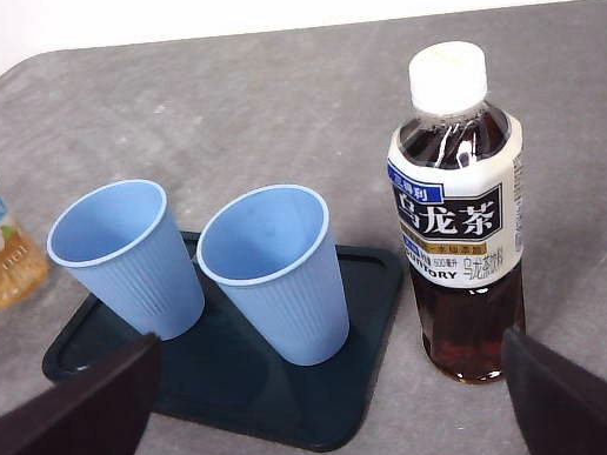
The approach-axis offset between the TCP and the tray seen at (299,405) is 17.5 cm.
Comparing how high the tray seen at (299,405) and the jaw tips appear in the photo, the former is lower.
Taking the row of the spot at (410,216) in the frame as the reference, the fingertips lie below it.
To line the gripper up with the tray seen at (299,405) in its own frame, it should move 2.2 cm left and 16.5 cm down.
